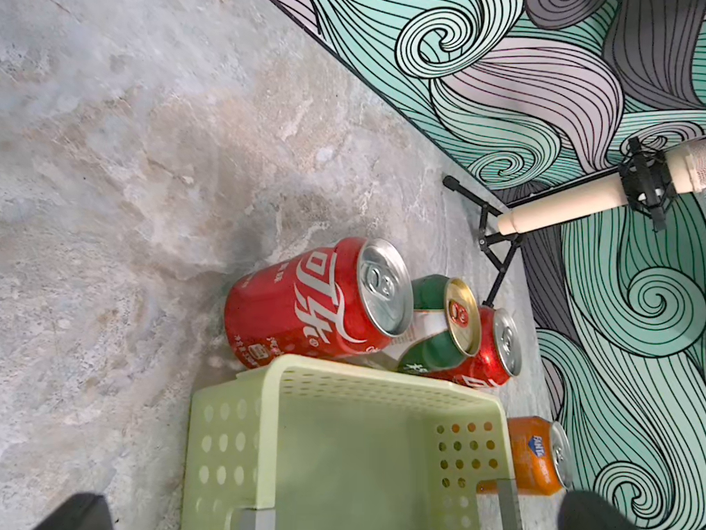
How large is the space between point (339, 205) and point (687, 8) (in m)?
0.47

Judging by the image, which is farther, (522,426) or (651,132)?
(651,132)

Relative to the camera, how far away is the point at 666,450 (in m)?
0.77

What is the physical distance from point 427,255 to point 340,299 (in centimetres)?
34.2

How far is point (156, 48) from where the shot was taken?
1.046 feet

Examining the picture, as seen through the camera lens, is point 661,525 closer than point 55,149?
No

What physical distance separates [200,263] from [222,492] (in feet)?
0.45

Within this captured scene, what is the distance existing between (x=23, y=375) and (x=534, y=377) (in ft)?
2.45

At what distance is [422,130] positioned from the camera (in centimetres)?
71.9

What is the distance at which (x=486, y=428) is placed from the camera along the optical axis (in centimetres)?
43.6

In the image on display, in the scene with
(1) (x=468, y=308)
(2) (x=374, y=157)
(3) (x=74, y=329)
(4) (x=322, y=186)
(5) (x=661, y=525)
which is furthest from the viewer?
(5) (x=661, y=525)

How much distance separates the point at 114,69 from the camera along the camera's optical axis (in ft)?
0.94

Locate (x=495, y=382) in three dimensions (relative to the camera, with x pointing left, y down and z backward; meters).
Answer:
(-0.117, 0.090, -0.395)

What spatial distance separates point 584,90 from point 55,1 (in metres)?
0.66

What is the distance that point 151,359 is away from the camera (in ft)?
0.87

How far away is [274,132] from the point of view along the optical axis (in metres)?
0.40

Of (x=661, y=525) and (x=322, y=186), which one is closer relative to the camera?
(x=322, y=186)

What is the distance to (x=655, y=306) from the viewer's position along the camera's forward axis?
2.669 ft

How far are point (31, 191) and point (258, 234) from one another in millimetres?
155

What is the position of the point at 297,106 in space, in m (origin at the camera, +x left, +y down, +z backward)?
(0.054, -0.140, -0.435)

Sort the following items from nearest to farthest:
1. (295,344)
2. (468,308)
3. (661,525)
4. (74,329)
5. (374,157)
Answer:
(74,329), (295,344), (468,308), (374,157), (661,525)

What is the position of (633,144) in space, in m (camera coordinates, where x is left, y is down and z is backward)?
(-0.292, -0.118, -0.498)

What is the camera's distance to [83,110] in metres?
0.27
